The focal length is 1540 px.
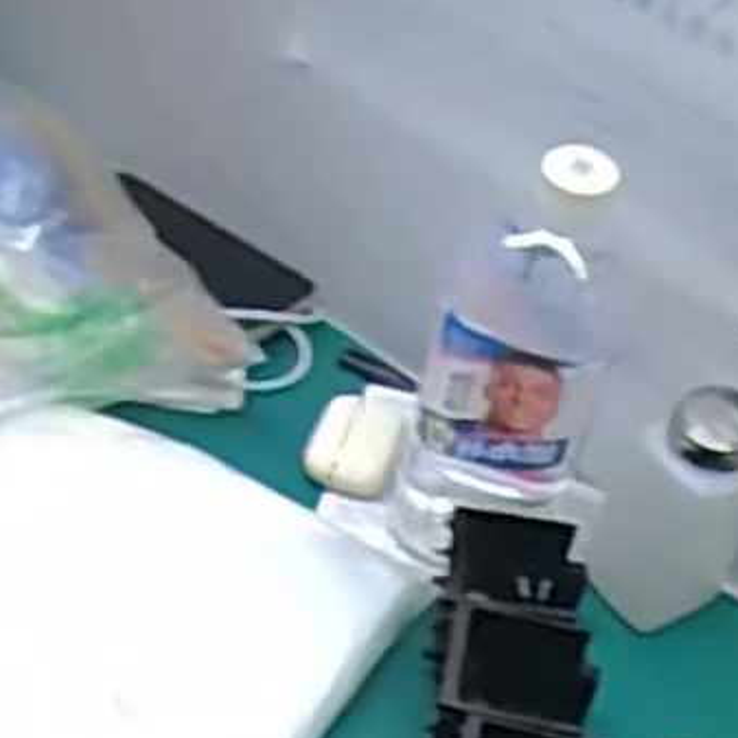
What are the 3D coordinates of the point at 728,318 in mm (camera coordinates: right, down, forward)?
(159, -22, 705)

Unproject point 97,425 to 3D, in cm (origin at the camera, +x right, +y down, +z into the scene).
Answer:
(-13.8, 2.9, 77.5)

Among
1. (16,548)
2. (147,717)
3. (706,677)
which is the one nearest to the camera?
(147,717)

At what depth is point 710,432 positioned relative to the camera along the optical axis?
0.687 metres

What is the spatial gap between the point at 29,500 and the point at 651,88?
33.6 centimetres

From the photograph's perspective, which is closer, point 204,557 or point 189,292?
point 204,557

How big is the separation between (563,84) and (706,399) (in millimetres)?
153

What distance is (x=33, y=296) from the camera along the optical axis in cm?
79.0

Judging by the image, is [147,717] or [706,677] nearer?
[147,717]

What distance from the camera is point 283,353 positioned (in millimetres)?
869

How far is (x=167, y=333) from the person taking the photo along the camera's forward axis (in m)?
0.770

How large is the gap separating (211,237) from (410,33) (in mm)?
231

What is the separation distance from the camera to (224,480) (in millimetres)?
755

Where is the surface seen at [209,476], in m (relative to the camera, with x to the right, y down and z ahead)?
(-0.079, 0.053, 0.754)

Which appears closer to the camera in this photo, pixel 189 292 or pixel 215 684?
pixel 215 684

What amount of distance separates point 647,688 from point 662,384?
0.150 m

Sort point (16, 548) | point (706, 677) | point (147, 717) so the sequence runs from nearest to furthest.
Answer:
1. point (147, 717)
2. point (16, 548)
3. point (706, 677)

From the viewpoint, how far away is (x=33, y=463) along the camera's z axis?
746 mm

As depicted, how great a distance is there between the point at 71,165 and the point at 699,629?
412 millimetres

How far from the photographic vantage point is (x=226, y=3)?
829 mm

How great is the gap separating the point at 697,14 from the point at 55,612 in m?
0.358

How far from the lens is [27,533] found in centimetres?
69.6

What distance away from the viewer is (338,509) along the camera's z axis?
31.01 inches
